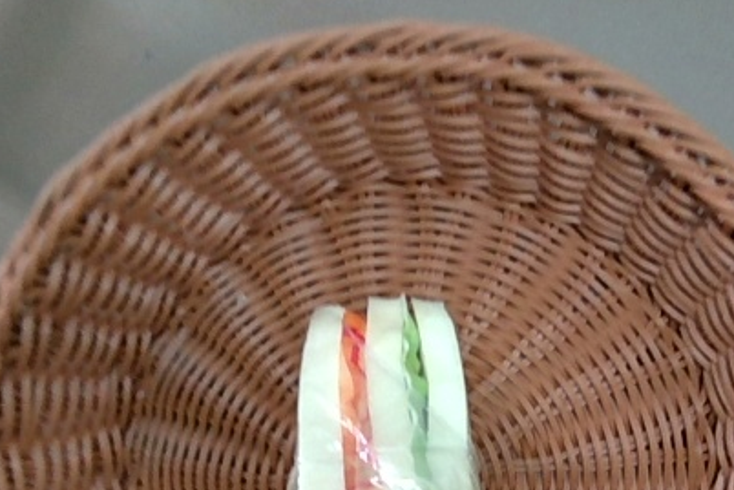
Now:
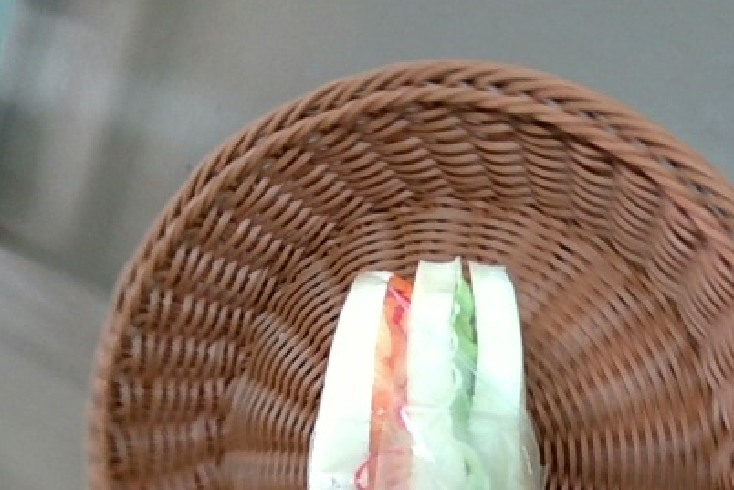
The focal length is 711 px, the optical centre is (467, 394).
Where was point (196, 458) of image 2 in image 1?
[99, 421]
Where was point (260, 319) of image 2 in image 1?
[215, 270]
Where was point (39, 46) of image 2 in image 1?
out of view
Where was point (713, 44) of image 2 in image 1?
out of view
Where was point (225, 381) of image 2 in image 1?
[154, 334]
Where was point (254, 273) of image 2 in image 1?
[223, 216]
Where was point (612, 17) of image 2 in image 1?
[695, 43]
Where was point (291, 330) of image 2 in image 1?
[254, 294]
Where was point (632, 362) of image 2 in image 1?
[644, 423]
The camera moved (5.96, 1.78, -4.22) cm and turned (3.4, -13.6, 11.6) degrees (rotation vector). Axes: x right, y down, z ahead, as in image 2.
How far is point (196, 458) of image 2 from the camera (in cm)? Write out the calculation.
Same point in image 1: (99, 421)
Lens distortion: small
Without the rotation = (99, 421) rotated by (-3.4, 13.6, -11.6) degrees = (306, 511)
Parallax in x = 306 − 196 = 110 px
Pixels from centre = 306 − 467 = -161 px
Depth = (focal length × move right − pixels from centre × move ahead) ÷ parallax = (711 × 5.96 − (-161) × (-4.22)) ÷ 110 = (4237.56 − 679.42) ÷ 110 = 3558.14 ÷ 110 = 32.3 cm
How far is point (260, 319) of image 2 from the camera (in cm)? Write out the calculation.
Same point in image 1: (215, 270)
Lens distortion: small
Without the rotation = (215, 270) rotated by (-3.4, 13.6, -11.6) degrees = (379, 352)
Parallax in x = 379 − 260 = 119 px
Pixels from centre = 379 − 467 = -88 px
Depth = (focal length × move right − pixels from centre × move ahead) ÷ parallax = (711 × 5.96 − (-88) × (-4.22)) ÷ 119 = (4237.56 − 371.36) ÷ 119 = 3866.2 ÷ 119 = 32.5 cm
